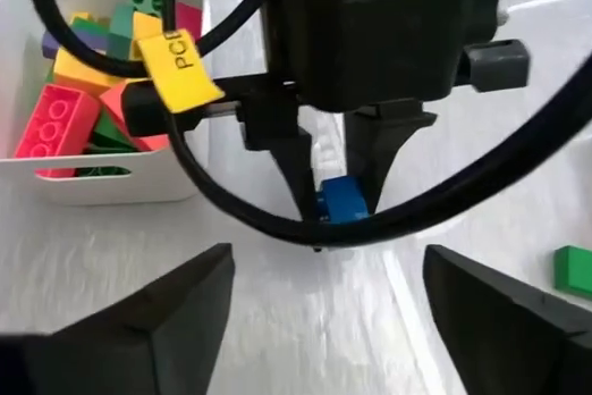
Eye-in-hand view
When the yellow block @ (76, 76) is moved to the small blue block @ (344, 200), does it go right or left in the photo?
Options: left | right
right

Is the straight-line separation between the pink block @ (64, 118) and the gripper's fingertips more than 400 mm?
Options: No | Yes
No

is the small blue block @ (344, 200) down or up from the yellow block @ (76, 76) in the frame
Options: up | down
down

